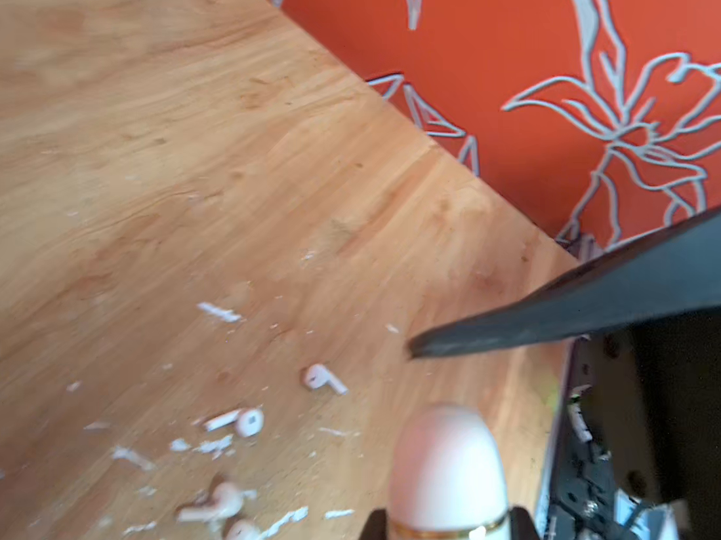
Q1. What distance separates the charging case at (445, 460) from the camera?
[A] 7.4 centimeters
[B] 12.0 centimeters
A1. [A] 7.4 centimeters

Q2. I'd like the distance from the camera to the point at (365, 54).
[A] 107.3 centimeters
[B] 67.0 centimeters
[C] 41.8 centimeters
[D] 26.1 centimeters
A2. [B] 67.0 centimeters

Q3. Give me the range from the camera to the others at (242, 421).
[A] 65.5 centimeters
[B] 291.6 centimeters
[C] 138.2 centimeters
[D] 31.0 centimeters
A3. [D] 31.0 centimeters

Q4. What is the distance between the camera and the point at (122, 280)?
[A] 33.9 centimeters
[B] 116.2 centimeters
[C] 62.8 centimeters
A4. [A] 33.9 centimeters

Q5. Range to the point at (421, 47)?
[A] 62.1 centimeters
[B] 22.9 centimeters
[C] 37.7 centimeters
[D] 13.9 centimeters
A5. [A] 62.1 centimeters

Q6. Does the camera see the point at (615, 395) at a greater distance than the point at (698, 111)?
[A] No
[B] Yes
A6. [A] No

